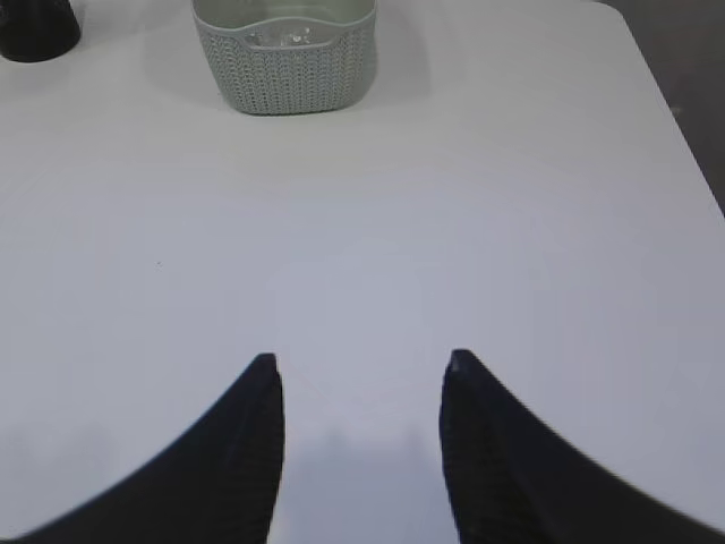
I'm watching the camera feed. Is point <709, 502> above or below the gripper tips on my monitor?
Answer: below
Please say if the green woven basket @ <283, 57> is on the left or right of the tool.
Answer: left
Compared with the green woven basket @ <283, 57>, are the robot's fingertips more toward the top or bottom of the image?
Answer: bottom
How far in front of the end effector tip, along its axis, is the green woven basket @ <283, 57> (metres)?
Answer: 0.370
